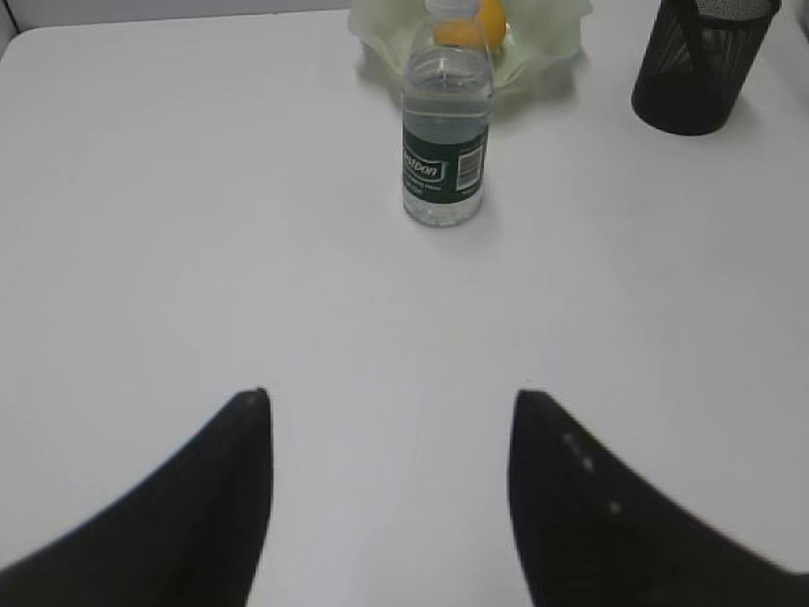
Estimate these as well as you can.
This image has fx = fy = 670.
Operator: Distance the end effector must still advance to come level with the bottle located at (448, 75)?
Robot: 31.5 centimetres
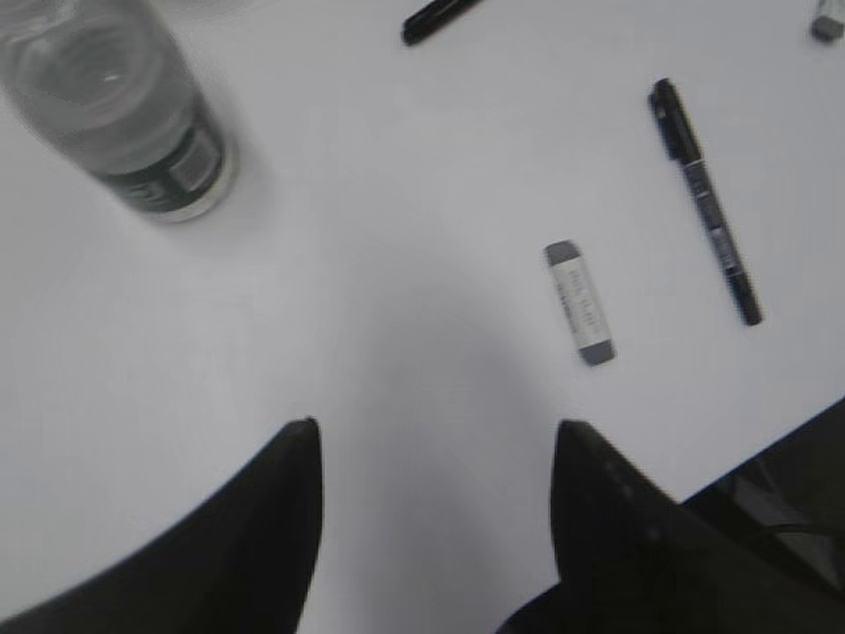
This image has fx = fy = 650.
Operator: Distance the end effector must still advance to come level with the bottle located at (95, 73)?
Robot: 12.4 centimetres
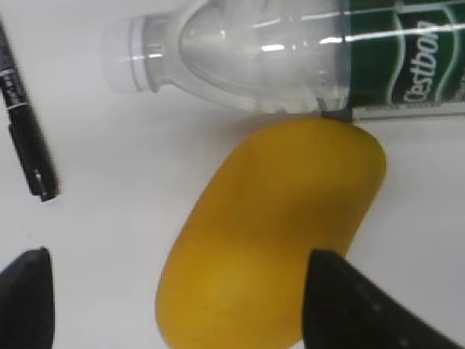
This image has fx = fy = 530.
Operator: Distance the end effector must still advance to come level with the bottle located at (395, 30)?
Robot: 8.2 centimetres
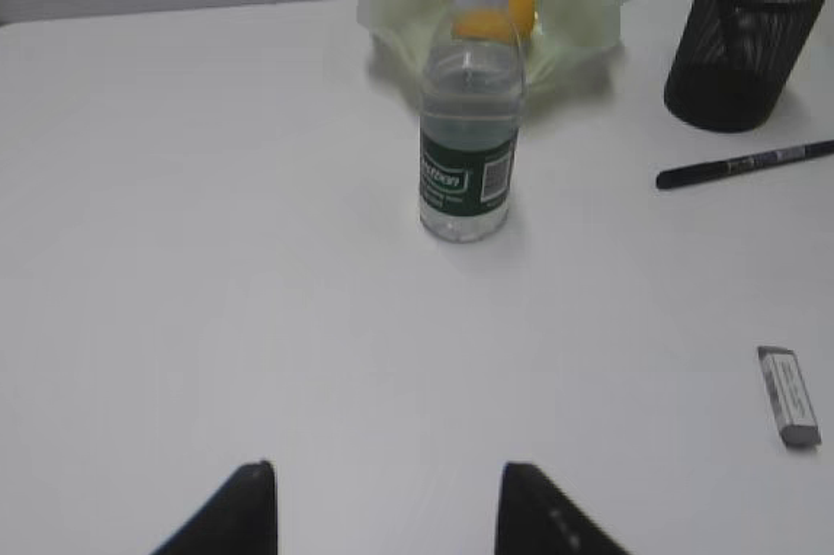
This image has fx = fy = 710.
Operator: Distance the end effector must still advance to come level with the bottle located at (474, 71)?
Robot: 30.1 centimetres
